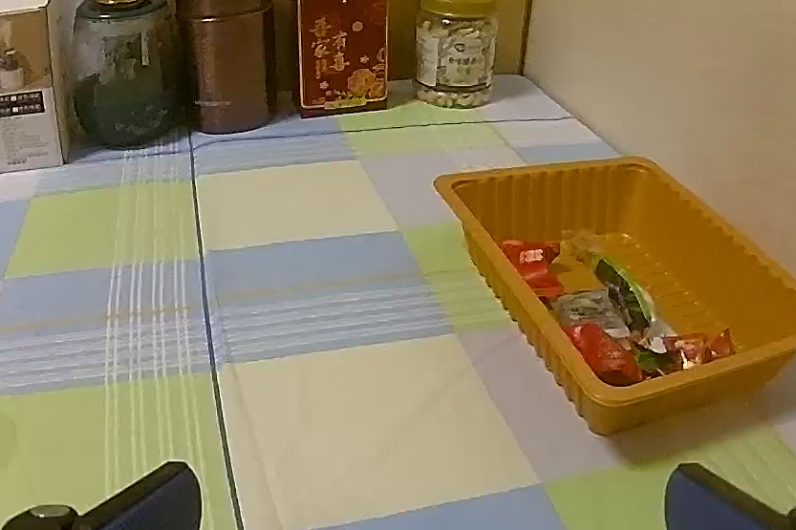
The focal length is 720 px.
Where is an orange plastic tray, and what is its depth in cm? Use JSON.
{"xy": [739, 256], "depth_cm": 51.8}
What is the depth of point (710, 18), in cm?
60.0
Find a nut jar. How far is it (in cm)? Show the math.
Location: (457, 43)
Endpoints: (415, 44), (495, 47)
Size in the image = √((495 − 415)² + (47 − 44)²) = 80 px
Actual size ≈ 9.6 cm
Depth = focal length × actual size ÷ size in the image = 720 × 9.6 ÷ 80 = 86.4 cm
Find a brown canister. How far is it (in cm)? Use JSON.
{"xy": [222, 38], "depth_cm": 71.1}
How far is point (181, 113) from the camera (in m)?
0.768
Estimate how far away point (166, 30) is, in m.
0.701
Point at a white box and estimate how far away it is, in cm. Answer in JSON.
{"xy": [0, 80], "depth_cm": 61.4}
